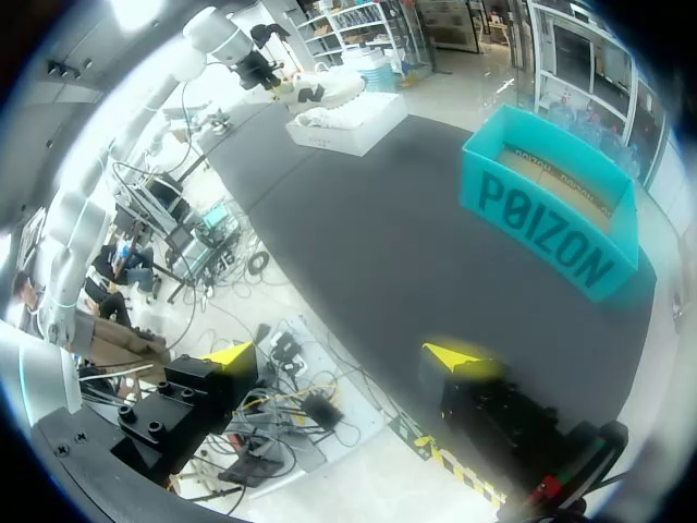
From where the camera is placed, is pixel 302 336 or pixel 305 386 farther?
pixel 302 336

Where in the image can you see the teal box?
(543, 233)

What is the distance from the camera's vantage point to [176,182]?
11.741 feet

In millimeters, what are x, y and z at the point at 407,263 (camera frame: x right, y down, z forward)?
(134, -2, 450)

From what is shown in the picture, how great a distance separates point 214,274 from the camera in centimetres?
186.2

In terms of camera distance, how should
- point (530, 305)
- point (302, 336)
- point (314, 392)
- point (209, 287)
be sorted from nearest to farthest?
point (530, 305)
point (314, 392)
point (302, 336)
point (209, 287)

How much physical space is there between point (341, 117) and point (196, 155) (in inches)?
186.84

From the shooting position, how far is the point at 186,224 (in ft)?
6.489

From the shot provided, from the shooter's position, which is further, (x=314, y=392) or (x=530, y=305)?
(x=314, y=392)

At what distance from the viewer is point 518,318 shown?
12.41 inches

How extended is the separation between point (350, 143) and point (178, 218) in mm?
2234

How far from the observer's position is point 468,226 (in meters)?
0.433

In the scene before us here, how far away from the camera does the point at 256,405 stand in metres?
0.957

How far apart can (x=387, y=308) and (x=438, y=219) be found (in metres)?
0.228

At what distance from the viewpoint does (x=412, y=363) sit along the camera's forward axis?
360 millimetres

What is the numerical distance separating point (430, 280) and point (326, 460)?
1012mm

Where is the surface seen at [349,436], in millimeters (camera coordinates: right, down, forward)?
(37, 808, 856)

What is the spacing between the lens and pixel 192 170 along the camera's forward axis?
387.2cm
